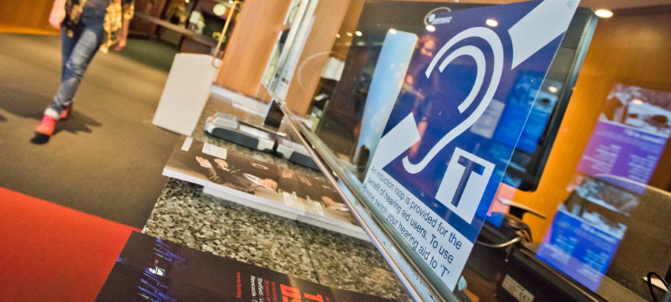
Query: Estimate how far from the lens the blue jeans near (77,57) is.
a: 3.44 meters
b: 2.03 meters
c: 9.83 meters
d: 5.81 meters
Result: a
